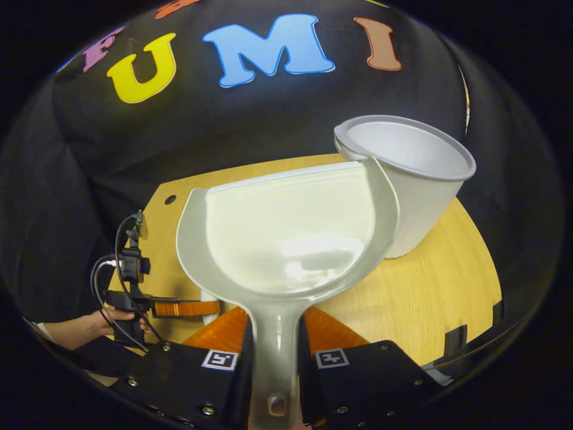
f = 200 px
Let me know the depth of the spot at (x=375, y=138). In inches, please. From the lens, the spot at (x=375, y=138) is about 12.9 inches away.
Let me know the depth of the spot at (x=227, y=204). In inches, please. From the lens, the spot at (x=227, y=204) is about 7.4 inches away.
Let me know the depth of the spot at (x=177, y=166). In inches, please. From the lens, the spot at (x=177, y=166) is about 24.7 inches away.
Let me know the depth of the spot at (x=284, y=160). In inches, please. From the lens, the spot at (x=284, y=160) is about 25.9 inches away.
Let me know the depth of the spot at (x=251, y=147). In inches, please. From the lens, the spot at (x=251, y=147) is about 24.2 inches away.
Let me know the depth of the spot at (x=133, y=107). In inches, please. From the lens, the spot at (x=133, y=107) is about 15.1 inches away.
